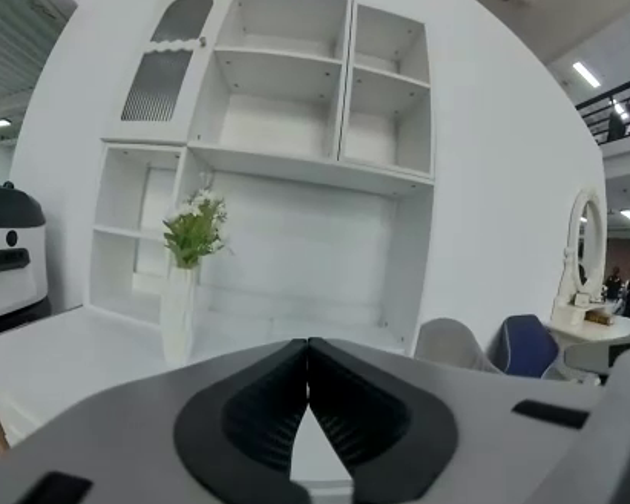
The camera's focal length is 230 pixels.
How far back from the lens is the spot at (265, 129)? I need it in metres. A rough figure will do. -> 0.77 metres
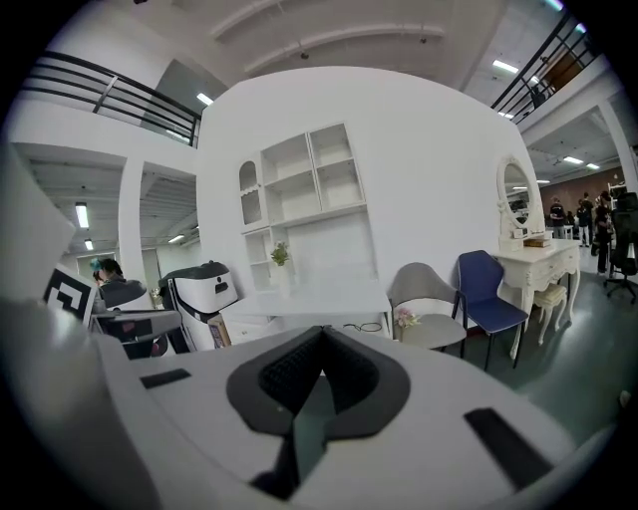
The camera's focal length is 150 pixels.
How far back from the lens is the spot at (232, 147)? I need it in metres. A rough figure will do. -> 1.36 metres
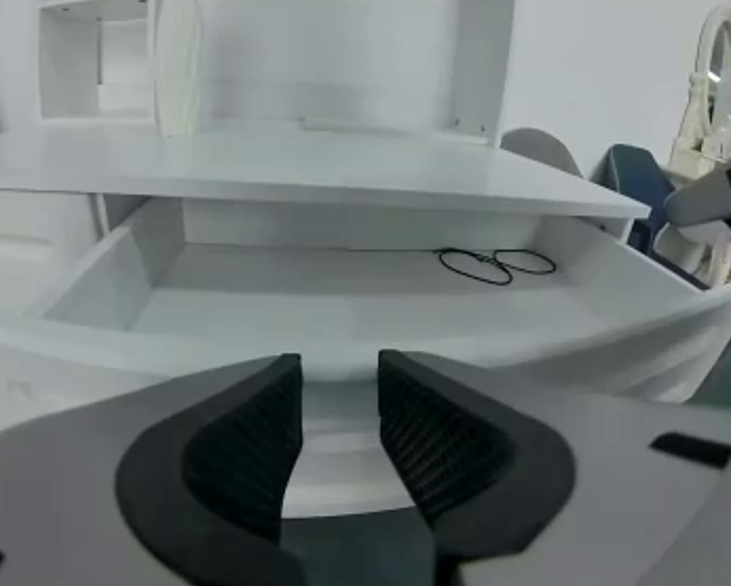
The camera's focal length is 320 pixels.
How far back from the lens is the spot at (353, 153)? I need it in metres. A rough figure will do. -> 0.37 metres
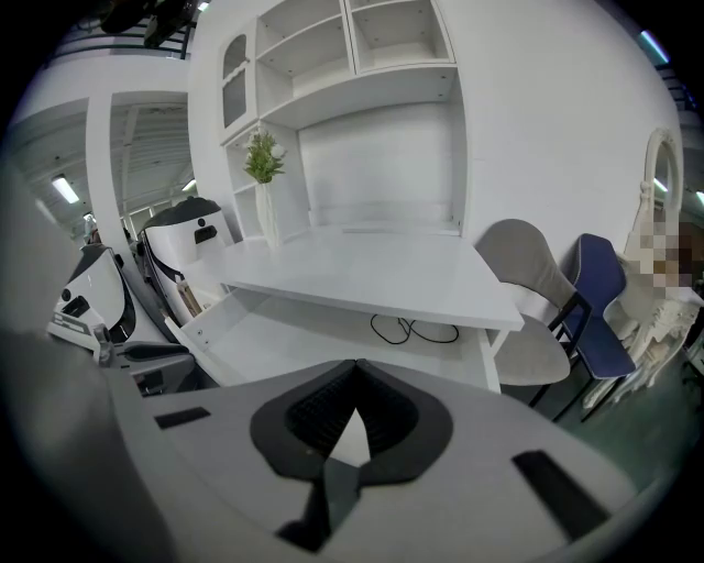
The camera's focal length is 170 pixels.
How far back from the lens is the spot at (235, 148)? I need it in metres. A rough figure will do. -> 0.59 metres
